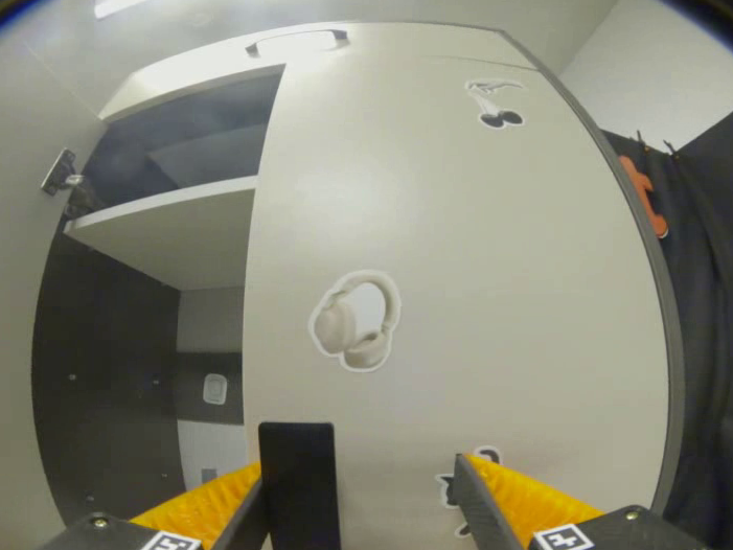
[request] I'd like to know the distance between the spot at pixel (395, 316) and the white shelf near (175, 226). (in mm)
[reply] Around 251 mm
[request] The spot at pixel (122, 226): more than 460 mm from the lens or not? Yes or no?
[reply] No
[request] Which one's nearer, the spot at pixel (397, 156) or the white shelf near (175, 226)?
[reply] The spot at pixel (397, 156)
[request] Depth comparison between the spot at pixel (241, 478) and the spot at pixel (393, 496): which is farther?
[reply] The spot at pixel (393, 496)
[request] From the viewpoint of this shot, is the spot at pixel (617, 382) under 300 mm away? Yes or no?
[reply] Yes
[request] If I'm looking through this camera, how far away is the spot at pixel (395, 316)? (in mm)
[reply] Around 162 mm
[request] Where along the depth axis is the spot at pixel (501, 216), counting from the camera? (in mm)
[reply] Around 183 mm
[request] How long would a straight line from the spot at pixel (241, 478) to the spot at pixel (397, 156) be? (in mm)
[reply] Around 215 mm
